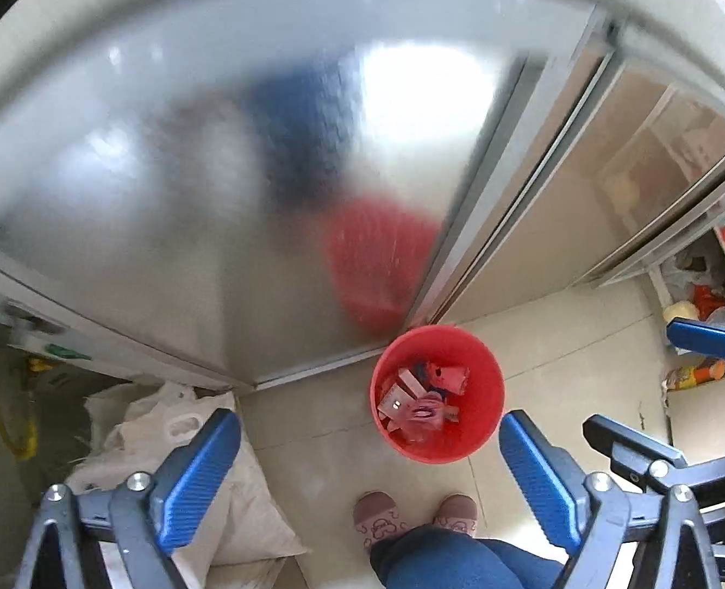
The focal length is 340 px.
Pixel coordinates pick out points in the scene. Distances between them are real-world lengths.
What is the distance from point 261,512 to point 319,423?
0.780 ft

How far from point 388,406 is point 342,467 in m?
0.183

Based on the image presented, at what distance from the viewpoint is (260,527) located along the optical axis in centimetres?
47.6

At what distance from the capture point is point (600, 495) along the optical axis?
0.056m

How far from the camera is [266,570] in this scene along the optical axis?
0.429m

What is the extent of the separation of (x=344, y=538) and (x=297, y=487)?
158 millimetres

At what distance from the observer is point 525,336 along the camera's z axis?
743mm

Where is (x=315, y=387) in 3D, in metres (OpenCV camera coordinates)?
(-0.104, 0.203, 0.710)

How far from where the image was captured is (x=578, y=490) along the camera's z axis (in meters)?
0.060

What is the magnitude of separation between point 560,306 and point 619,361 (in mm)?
257

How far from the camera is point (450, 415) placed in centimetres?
60.3

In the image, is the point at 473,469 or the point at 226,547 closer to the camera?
the point at 226,547

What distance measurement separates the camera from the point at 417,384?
61.3cm

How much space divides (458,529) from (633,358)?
27.36 inches

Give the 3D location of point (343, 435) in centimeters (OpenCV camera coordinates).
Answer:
(-4.2, 30.2, 67.0)

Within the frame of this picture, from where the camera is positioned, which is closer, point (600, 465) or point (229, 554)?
point (229, 554)

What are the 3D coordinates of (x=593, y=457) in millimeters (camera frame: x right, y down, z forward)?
(591, 403, 619)

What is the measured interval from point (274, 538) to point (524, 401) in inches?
24.16

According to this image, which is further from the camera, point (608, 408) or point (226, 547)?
point (608, 408)

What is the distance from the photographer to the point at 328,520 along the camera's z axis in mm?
593

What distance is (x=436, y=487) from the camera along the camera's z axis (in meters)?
0.627
